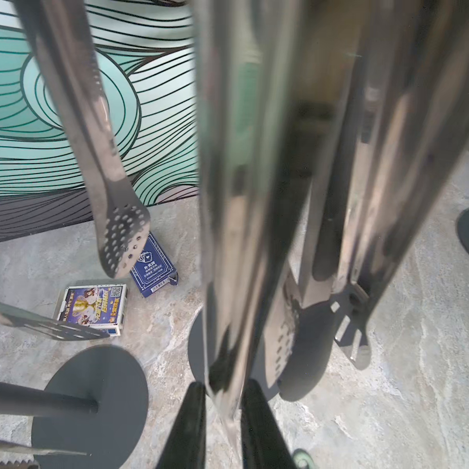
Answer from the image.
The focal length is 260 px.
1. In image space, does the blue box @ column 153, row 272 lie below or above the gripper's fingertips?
above
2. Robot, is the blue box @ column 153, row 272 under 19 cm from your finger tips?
no
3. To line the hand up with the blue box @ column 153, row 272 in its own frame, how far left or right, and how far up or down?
10.6 cm to the left, then 13.6 cm down
